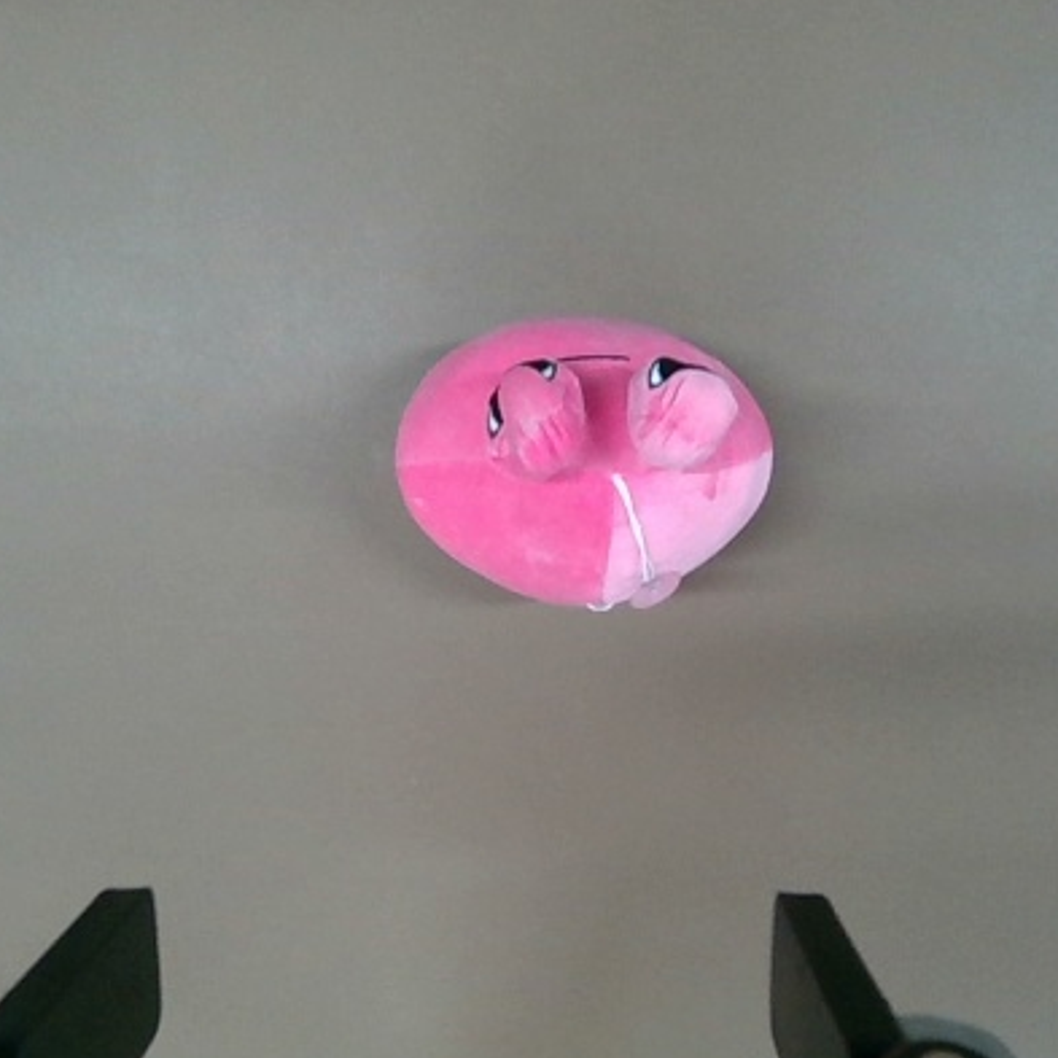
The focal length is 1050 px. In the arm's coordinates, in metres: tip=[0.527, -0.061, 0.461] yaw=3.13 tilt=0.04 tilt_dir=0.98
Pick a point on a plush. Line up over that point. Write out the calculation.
Plush: pixel (585, 456)
Spot straight below the gripper: (526, 596)
Gap right in the image ~ 0.029 m
Gap up in the image ~ 0.071 m
Image right, in the arm's axes = (cos(yaw), sin(yaw)) = (cos(3.13), sin(3.13)) = (-1.000, 0.012)
Image up, in the arm's axes = (-sin(yaw), cos(yaw)) = (-0.012, -1.000)
Move = gap right * image right + gap up * image up = 0.029 * (-1.000, 0.012) + 0.071 * (-0.012, -1.000) = (-0.030, -0.071) m
Target = tip + move = (0.527, -0.061) + (-0.030, -0.071) = (0.497, -0.132) m
Distance to move = sqrt((-0.030)**2 + (-0.071)**2) = 0.077 m
Already lined up (within 0.02 m)? 0.077 >= 0.02, so no
